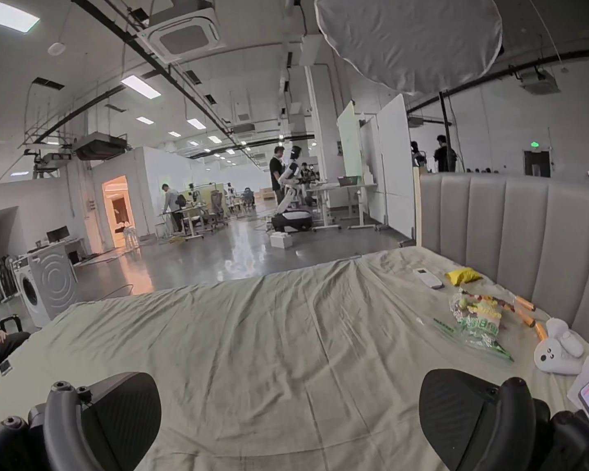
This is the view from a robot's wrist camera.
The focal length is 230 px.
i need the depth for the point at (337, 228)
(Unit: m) About 4.046 metres
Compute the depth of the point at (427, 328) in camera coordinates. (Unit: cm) About 47.0 centimetres
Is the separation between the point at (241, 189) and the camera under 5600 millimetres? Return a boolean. False
